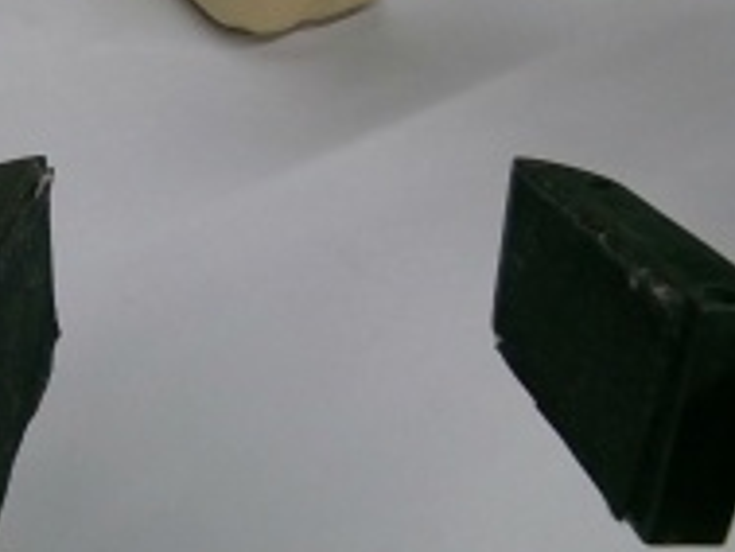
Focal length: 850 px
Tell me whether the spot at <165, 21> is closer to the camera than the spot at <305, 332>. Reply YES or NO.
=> NO.
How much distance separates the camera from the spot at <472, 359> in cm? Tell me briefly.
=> Looks like 24.2 cm.
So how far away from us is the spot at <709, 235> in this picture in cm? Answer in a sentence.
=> It's roughly 30.4 cm from the lens.
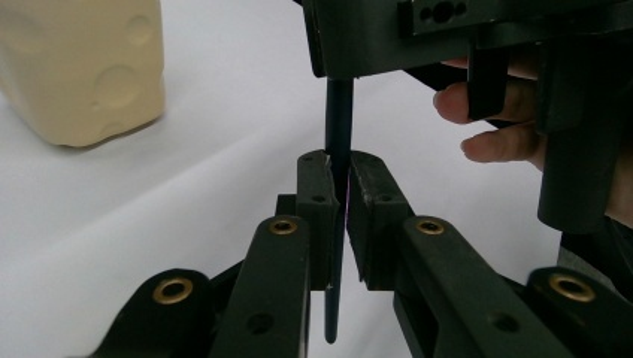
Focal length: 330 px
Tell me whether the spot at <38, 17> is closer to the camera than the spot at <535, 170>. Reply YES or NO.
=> YES.
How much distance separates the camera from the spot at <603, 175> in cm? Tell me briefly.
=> Looks like 13.5 cm.
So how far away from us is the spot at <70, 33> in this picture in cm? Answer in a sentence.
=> It's roughly 15.7 cm from the lens.
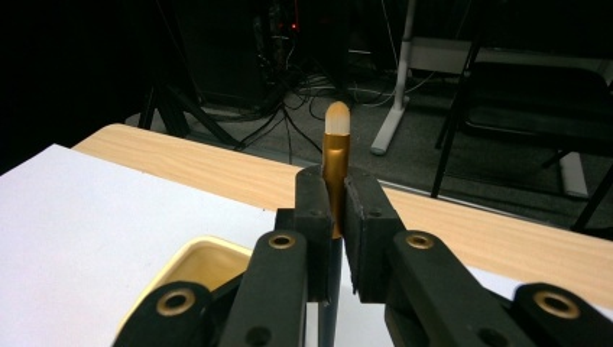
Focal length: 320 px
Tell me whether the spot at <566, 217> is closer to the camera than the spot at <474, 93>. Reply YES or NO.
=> NO.
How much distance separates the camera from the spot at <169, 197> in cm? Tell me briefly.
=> Looks like 40.4 cm.
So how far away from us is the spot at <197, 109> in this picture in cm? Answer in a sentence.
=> It's roughly 149.9 cm from the lens.
